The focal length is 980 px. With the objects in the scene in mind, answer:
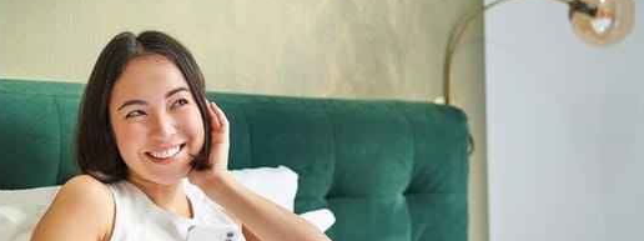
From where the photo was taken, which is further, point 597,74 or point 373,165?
point 597,74

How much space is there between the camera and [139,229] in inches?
61.4

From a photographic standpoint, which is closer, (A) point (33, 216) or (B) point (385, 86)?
(A) point (33, 216)

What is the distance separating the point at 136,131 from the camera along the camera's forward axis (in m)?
1.55

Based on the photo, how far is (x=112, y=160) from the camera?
1609mm

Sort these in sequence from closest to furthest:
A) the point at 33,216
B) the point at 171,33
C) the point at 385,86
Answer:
the point at 33,216 < the point at 171,33 < the point at 385,86

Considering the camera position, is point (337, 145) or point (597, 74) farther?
point (597, 74)

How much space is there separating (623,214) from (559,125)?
1.08 ft

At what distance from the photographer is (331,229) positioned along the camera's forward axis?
2262 millimetres

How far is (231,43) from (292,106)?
0.79ft

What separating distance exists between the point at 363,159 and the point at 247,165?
0.34m

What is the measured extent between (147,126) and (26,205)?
0.24 metres

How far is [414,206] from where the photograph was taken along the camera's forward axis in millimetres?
2477

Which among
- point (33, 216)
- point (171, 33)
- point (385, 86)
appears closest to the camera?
point (33, 216)

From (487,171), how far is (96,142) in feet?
5.63

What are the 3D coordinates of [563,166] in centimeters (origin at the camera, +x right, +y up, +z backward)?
(75, -14, -303)

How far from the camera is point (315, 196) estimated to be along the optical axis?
2.23 metres

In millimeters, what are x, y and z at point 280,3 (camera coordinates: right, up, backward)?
(-104, 292, -2457)

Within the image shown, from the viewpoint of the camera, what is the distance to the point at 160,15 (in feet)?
7.13

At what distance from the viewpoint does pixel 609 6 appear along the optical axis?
252 cm

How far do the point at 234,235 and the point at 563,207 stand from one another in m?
1.88

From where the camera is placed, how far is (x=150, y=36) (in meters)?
1.63

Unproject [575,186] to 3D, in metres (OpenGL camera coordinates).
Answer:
(0.78, -0.20, -3.02)
